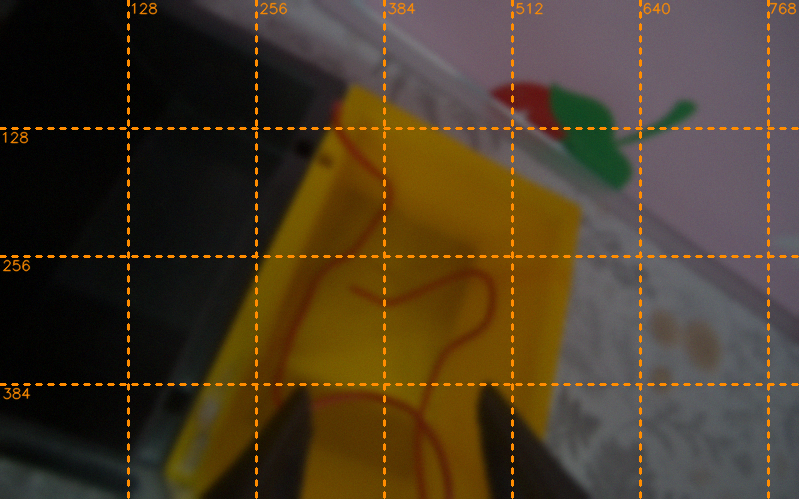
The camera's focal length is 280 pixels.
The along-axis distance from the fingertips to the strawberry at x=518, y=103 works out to 21 cm.
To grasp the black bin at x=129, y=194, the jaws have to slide left.
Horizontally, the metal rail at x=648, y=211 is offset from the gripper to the right.
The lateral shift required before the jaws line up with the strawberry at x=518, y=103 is 11 cm to the right.
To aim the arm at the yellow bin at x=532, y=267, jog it 7 cm to the right and 1 cm up.
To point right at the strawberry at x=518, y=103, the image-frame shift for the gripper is up.
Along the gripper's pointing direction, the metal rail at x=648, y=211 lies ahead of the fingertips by 19 cm.
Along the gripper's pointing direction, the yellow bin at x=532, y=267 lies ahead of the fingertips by 6 cm.
